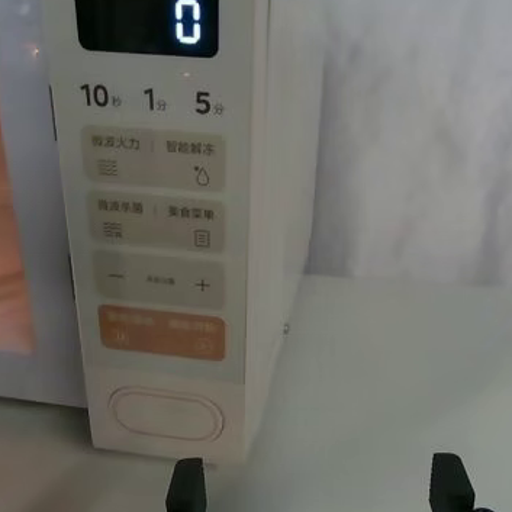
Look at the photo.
### Whats the length of the orange key
A rough figure will do.
About 2 in

### Please estimate the real-world length of the button, taking its longest visible dimension. A rough figure will do.
About 2 in

### the display or the orange key nearer to camera
The display

### Quick check: how far is the orange key seen at (160, 331) from the button seen at (163, 414)? A rough figure will do.
About 2 in

